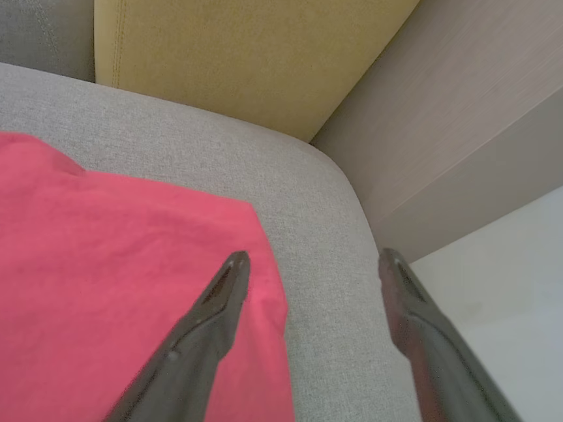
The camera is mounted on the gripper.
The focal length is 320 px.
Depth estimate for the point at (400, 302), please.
about 0.082 metres
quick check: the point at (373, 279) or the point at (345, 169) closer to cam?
the point at (373, 279)
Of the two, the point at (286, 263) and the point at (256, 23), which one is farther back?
the point at (256, 23)
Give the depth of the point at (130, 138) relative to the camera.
about 0.274 metres
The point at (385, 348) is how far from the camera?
about 0.271 metres
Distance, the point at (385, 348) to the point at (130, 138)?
about 0.280 metres
